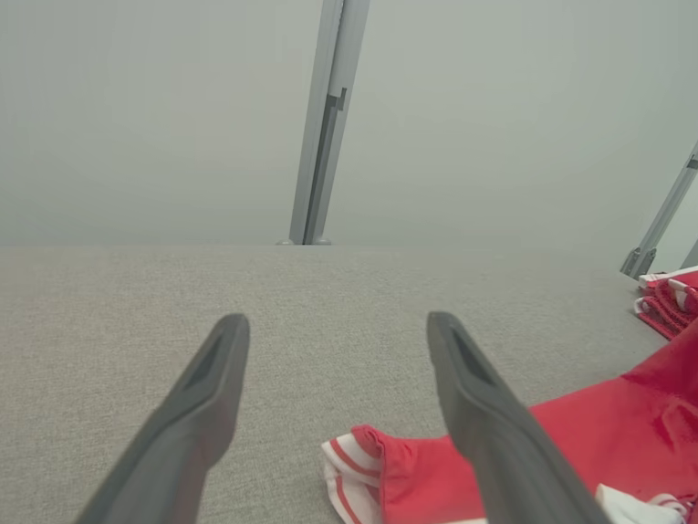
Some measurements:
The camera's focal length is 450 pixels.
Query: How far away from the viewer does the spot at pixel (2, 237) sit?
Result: Looks like 24.2 inches.
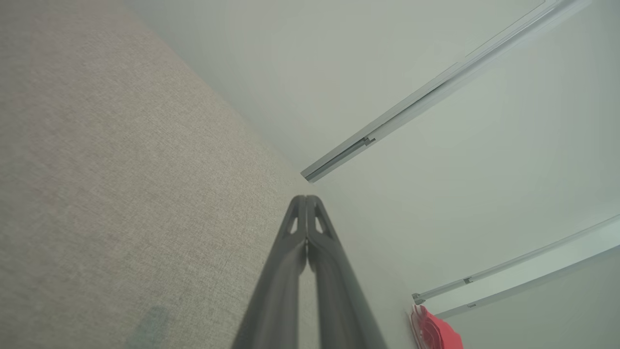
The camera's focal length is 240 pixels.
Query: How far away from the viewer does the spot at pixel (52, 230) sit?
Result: Looks like 5.3 inches.
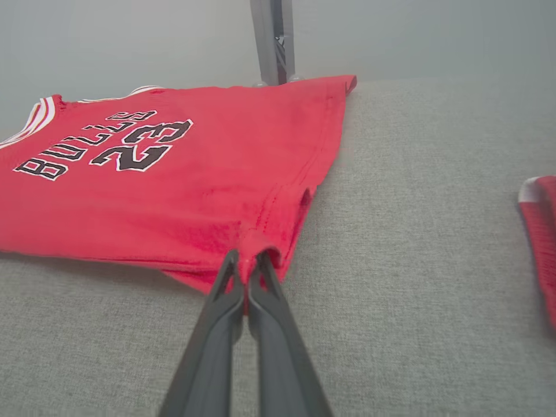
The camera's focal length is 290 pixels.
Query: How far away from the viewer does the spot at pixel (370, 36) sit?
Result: Looks like 22.0 inches.
